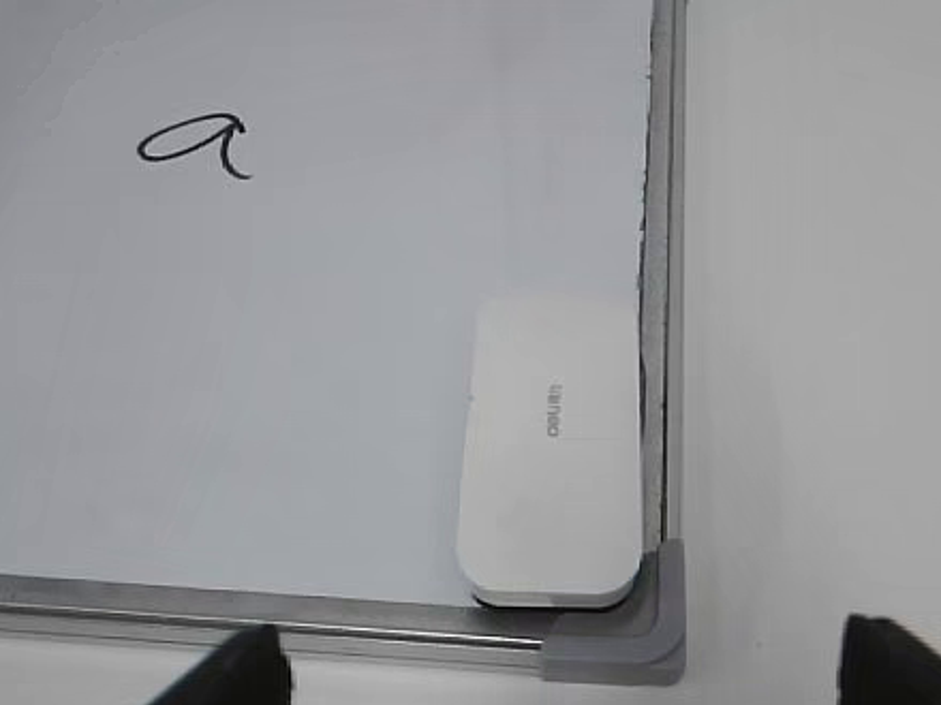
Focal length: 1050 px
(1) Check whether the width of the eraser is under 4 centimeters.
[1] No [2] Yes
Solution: [1] No
